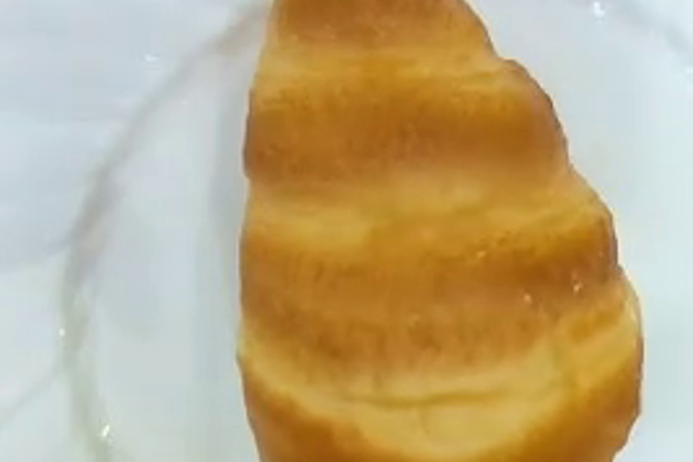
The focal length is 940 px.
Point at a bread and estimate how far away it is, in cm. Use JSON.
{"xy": [437, 312], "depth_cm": 13.3}
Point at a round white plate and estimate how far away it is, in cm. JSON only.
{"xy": [9, 172], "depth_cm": 14.8}
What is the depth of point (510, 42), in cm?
15.5
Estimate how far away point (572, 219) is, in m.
0.143
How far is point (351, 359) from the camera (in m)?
0.136
